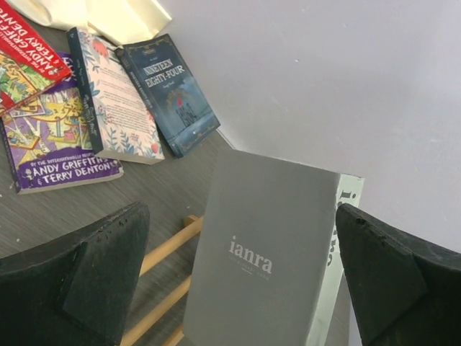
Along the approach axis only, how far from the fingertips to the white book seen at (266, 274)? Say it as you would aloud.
three centimetres

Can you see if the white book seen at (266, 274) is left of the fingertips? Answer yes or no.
no

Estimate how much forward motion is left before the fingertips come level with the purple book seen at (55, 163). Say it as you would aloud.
eighteen centimetres

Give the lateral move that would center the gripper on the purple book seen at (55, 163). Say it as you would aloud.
twenty-four centimetres left

